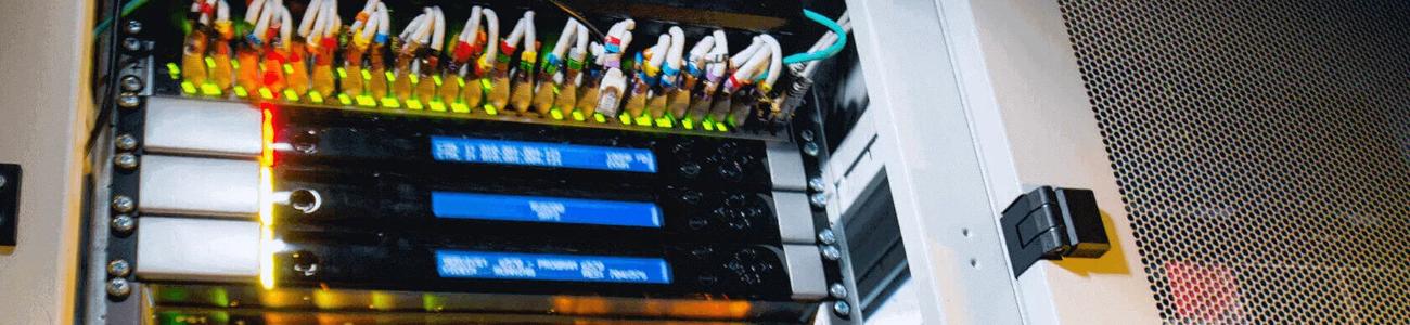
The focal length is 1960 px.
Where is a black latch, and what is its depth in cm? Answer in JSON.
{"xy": [1053, 226], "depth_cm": 117.2}
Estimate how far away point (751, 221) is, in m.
1.350
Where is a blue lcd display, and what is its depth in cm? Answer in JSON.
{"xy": [545, 208], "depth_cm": 129.4}
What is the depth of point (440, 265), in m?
1.244
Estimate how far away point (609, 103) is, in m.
1.351
